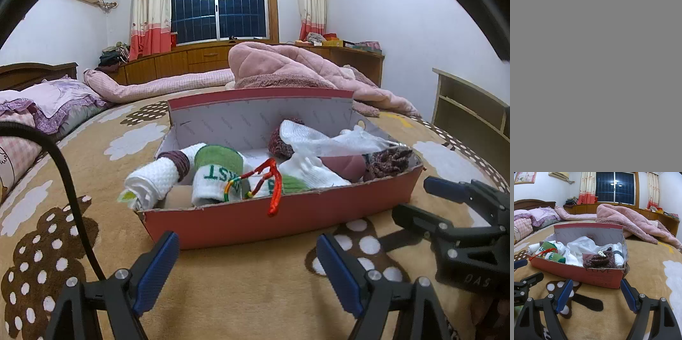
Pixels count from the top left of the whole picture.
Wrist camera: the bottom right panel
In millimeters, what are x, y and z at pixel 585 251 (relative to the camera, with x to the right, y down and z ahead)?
(-28, -10, 174)

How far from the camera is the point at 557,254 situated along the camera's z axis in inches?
7.19

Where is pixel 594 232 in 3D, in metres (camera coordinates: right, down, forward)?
(-0.012, -0.081, 0.261)

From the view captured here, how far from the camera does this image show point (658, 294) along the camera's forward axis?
0.381 feet

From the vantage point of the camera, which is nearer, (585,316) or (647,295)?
(585,316)

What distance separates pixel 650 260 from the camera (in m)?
0.220

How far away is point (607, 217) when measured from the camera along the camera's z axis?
0.398 meters

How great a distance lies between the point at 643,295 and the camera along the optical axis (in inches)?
2.69

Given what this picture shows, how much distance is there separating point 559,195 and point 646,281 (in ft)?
8.924

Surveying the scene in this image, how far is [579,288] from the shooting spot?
144 millimetres

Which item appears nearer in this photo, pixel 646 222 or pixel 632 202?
pixel 646 222

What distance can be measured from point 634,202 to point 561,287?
2.932 m

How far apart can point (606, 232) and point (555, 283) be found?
0.209 m

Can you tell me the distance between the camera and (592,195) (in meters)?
1.939

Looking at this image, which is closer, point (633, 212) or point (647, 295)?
point (647, 295)

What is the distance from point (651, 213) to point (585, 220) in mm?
1841

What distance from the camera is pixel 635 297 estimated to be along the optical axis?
0.224 ft

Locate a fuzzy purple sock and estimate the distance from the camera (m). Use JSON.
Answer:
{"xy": [599, 261], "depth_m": 0.123}
